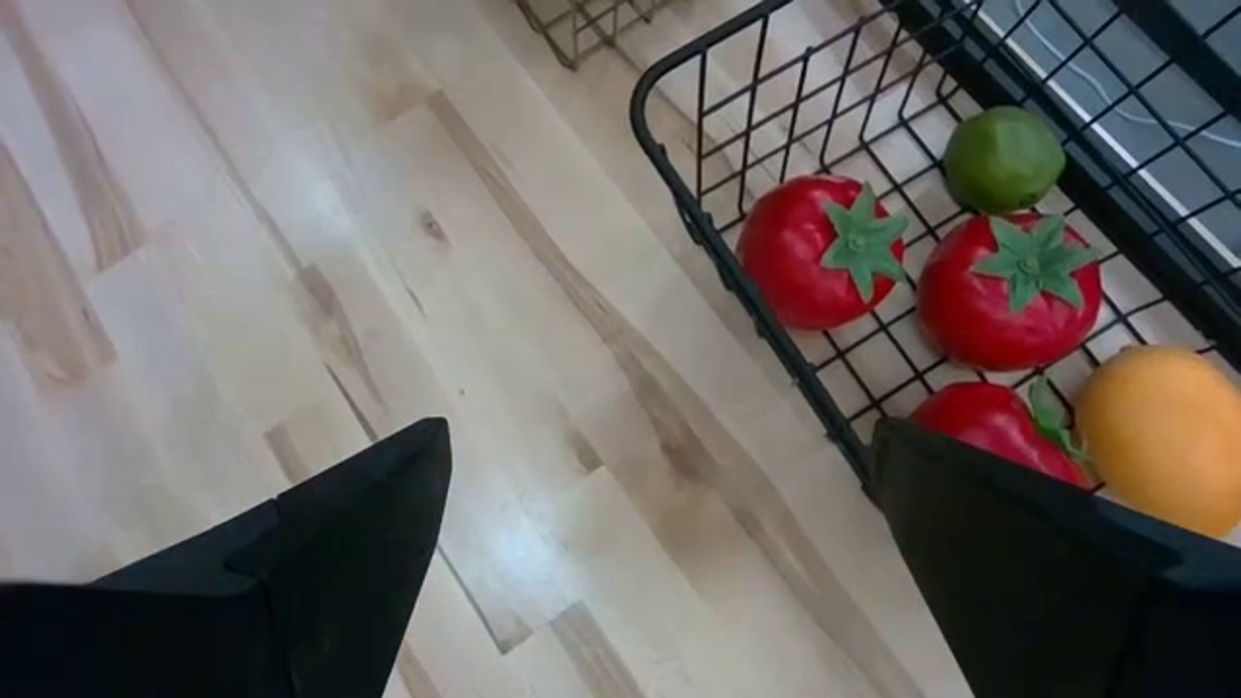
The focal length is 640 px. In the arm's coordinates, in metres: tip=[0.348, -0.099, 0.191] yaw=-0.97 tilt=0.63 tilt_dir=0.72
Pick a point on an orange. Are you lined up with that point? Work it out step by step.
Orange: pixel (1164, 439)
Going straight down, the gripper lands at: (674, 492)
Error right in the image ≈ 0.190 m
Error up in the image ≈ 0.018 m
Image right, in the arm's axes = (cos(yaw), sin(yaw)) = (cos(-0.97), sin(-0.97)) = (0.565, -0.825)
Image up, in the arm's axes = (-sin(yaw), cos(yaw)) = (0.825, 0.565)
Move = error right × image right + error up × image up = 0.190 × (0.565, -0.825) + 0.018 × (0.825, 0.565) = (0.122, -0.147) m
New position = tip + move = (0.348, -0.099) + (0.122, -0.147) = (0.470, -0.246) m
Distance to move = √(0.122² + (-0.147)²) = 0.191 m
Lined up (within 0.02 m)? 0.191 ≥ 0.02, so no
